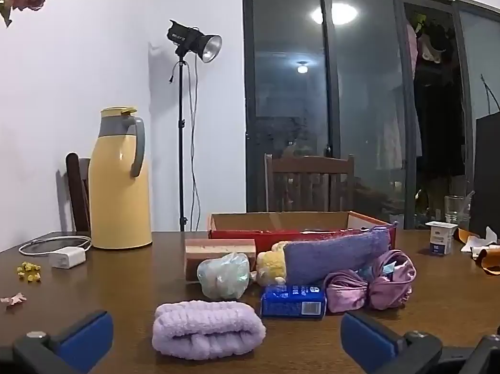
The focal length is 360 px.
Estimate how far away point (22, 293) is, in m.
0.465
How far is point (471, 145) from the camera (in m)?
2.182
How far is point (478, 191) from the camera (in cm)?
77.1
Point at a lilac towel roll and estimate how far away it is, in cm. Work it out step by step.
Position in the image: (208, 330)
Edge pixels: (152, 330), (265, 330)
Span in the image = 265 − 152 = 113 px
Physical span ≈ 10.4 cm
Depth = focal length × physical span ÷ span in the image = 360 × 10.4 ÷ 113 = 33.1 cm
